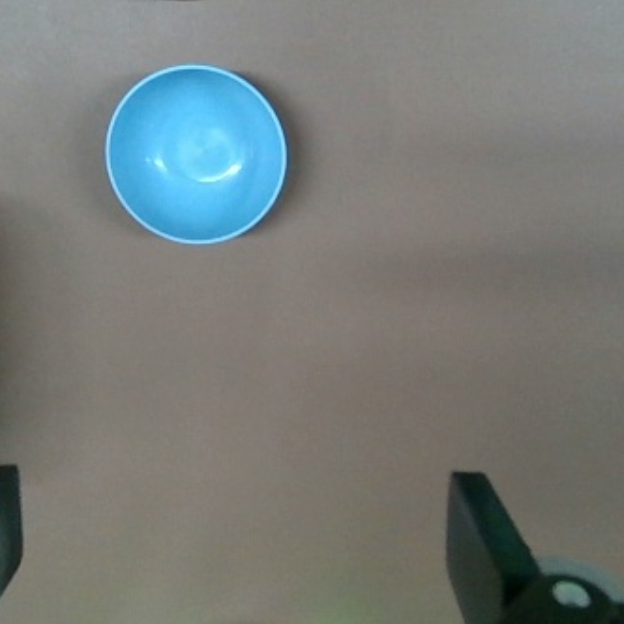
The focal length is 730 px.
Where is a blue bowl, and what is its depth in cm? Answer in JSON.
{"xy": [193, 145], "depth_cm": 58.4}
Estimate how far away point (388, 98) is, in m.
0.578
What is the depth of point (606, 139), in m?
0.582
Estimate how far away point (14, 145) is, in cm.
59.3
